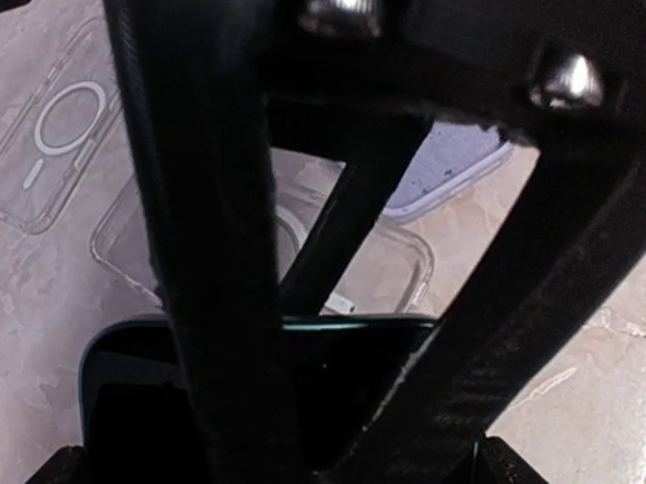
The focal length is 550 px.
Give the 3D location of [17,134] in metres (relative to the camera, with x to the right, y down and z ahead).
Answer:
(-0.197, -0.068, 0.309)

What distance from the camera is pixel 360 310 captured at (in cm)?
22.0

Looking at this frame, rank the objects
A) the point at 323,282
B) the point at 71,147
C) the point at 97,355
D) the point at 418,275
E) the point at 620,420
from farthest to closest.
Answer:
the point at 71,147, the point at 418,275, the point at 620,420, the point at 323,282, the point at 97,355

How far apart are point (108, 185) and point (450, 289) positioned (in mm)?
182

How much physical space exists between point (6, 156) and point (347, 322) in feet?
0.999

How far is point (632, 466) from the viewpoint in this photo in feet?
0.561

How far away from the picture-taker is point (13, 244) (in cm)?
27.2

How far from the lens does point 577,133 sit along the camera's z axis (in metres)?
0.044

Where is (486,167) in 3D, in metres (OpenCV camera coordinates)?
(0.072, -0.032, 0.232)

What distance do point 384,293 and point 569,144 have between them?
177 mm

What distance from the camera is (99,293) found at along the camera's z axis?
0.811 ft

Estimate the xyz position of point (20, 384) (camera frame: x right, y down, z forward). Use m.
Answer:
(-0.147, 0.073, 0.235)

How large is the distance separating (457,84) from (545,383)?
181 millimetres

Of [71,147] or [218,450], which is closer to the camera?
[218,450]

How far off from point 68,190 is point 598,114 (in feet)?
0.949

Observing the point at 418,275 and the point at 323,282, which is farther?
the point at 418,275

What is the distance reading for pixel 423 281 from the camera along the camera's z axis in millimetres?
219

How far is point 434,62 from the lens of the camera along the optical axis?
3.9 centimetres

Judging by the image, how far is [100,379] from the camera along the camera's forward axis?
85 millimetres

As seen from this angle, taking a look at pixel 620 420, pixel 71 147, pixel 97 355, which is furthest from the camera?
pixel 71 147

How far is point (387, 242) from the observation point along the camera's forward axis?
229 mm

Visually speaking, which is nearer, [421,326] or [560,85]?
[560,85]

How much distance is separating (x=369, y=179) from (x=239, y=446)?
7.4 centimetres
